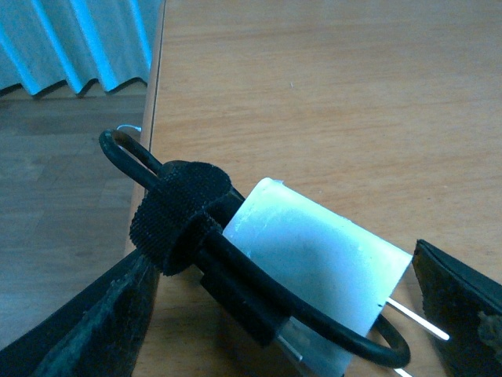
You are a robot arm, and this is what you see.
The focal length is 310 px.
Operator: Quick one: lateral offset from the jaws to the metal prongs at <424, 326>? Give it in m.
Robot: right: 0.040
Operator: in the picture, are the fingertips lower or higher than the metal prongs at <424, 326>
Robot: higher
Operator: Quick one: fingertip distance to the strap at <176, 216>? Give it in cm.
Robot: 4.5
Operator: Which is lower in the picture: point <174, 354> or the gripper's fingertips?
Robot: point <174, 354>
